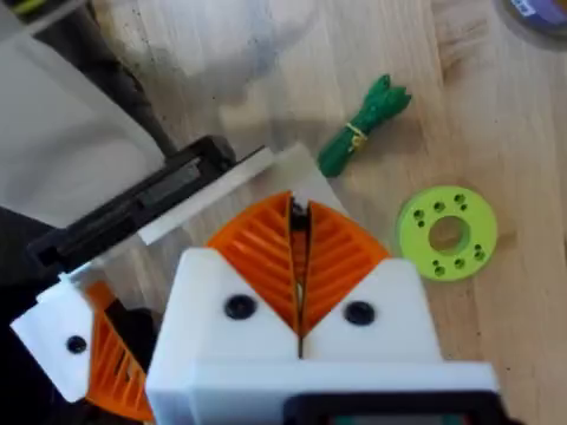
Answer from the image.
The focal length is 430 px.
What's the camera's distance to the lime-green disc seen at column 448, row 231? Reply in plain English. It's 407 millimetres away.
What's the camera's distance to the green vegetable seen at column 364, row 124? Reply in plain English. It's 374 millimetres away.
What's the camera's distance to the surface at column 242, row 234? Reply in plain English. It's 176 millimetres away.
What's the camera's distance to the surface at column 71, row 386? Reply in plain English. It's 227 millimetres away.
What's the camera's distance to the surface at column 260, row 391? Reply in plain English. It's 108 millimetres away.
